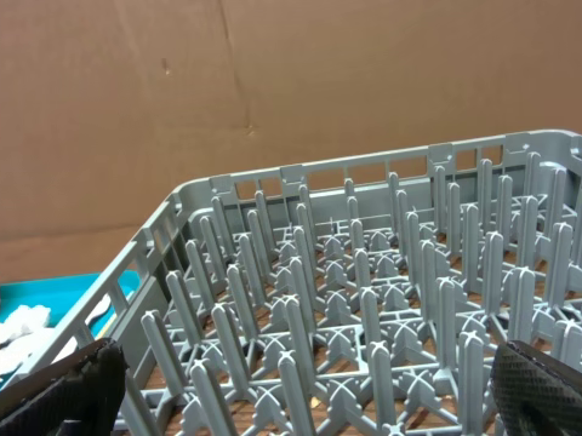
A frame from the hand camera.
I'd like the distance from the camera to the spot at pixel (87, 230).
71.0 cm

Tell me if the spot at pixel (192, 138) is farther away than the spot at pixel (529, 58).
yes

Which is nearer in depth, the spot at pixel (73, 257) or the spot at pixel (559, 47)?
the spot at pixel (559, 47)

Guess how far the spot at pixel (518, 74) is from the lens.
51.7 cm

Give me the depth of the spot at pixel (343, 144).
58.7 cm

